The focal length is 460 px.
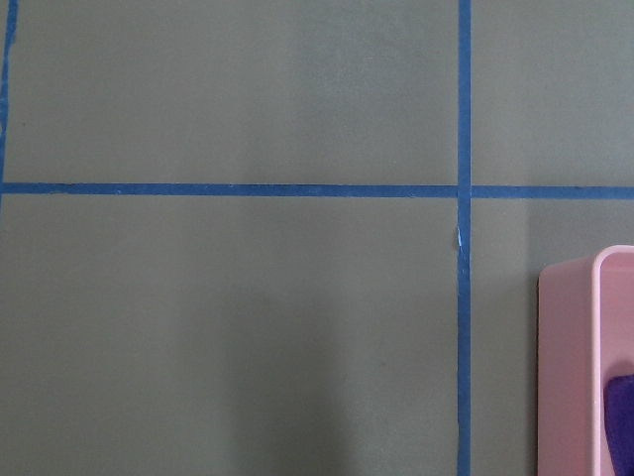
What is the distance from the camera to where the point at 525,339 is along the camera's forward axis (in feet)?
1.18

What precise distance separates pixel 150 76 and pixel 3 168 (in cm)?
15.3

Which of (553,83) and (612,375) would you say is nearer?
(612,375)

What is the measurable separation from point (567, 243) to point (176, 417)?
34.4 centimetres

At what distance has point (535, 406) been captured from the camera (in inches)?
13.94

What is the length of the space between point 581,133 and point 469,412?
23.9 cm

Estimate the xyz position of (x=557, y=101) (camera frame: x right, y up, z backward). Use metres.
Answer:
(0.194, 0.109, -0.371)

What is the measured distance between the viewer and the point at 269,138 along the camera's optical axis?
0.39m

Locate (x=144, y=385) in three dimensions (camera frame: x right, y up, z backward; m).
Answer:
(-0.144, -0.123, -0.379)

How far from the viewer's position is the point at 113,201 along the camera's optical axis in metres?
0.39

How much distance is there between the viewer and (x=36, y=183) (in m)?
0.40

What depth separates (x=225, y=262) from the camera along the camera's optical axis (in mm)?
382

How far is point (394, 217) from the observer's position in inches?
14.71

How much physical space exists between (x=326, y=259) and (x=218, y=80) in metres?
0.18

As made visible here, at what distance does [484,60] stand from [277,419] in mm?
338

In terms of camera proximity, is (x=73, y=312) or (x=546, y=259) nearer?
(x=546, y=259)

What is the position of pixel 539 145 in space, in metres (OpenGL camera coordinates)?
(0.178, 0.074, -0.369)

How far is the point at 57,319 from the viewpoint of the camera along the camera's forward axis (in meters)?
0.39

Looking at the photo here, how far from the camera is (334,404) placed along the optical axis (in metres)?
0.37

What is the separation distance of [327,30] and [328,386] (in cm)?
29.7

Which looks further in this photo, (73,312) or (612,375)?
(73,312)
